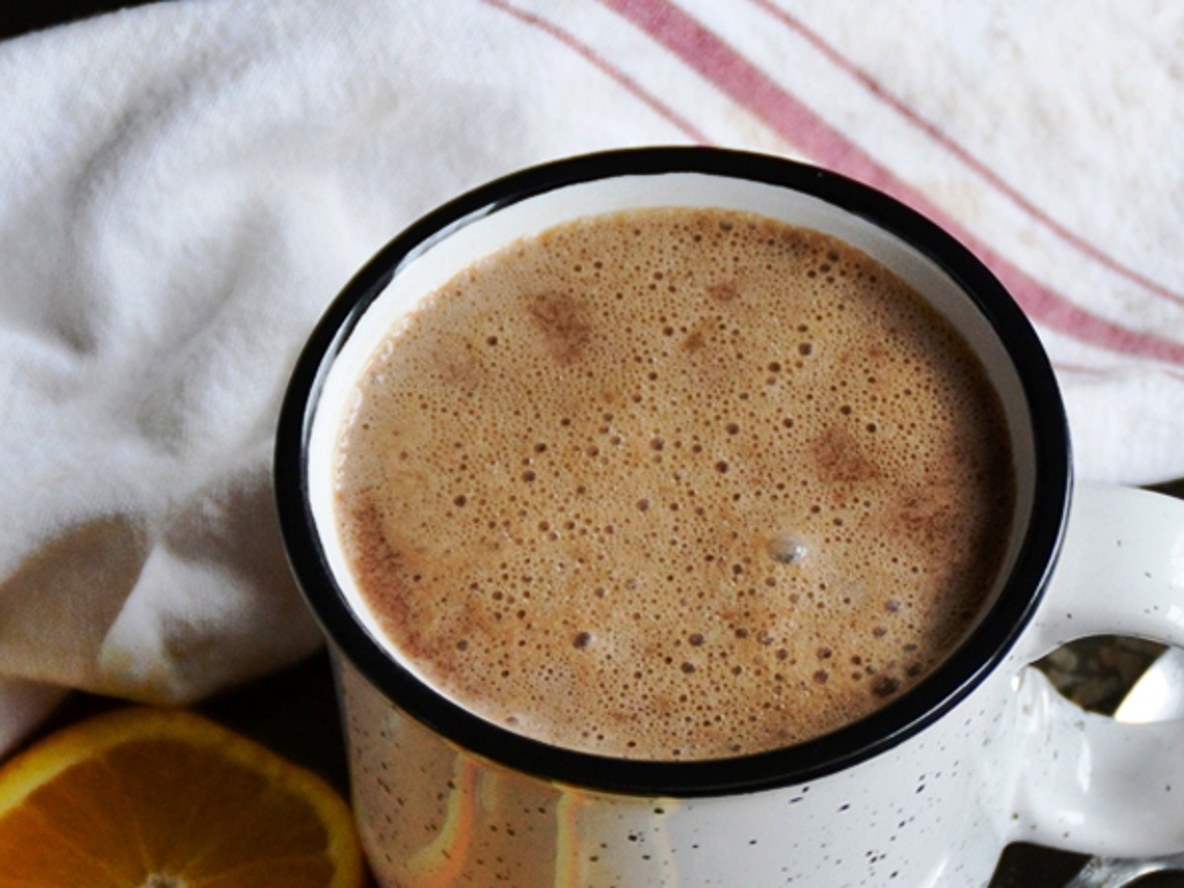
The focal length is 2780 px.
In camera coordinates, pixel x=301, y=204 has a depth of forty centimetres.
In this image, the depth of the black mug rim is roughly thirty centimetres.
The nearer to the camera, of pixel x=595, y=727 and pixel x=814, y=125, is pixel x=595, y=727.
The mug handle located at x=1170, y=609 has a depth from the camera of thirty-one centimetres.
